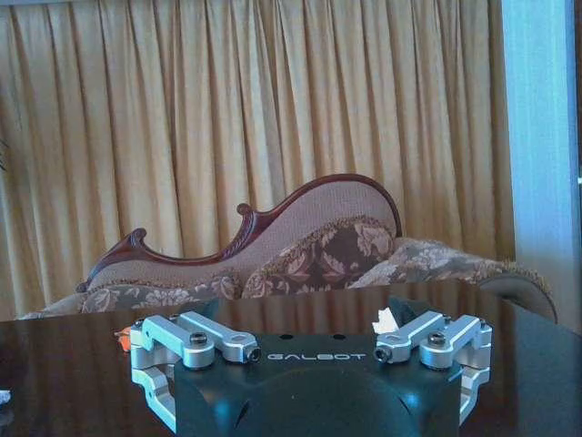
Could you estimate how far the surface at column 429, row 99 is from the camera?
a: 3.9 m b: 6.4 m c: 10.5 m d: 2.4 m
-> d
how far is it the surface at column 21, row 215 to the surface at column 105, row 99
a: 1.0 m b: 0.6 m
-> a
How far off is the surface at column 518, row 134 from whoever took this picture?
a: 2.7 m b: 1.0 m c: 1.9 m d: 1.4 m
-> c
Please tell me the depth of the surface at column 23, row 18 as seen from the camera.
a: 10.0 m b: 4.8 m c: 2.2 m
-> c
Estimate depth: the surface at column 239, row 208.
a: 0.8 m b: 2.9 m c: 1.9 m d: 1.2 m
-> c
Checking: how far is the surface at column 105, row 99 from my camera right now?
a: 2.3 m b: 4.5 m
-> a
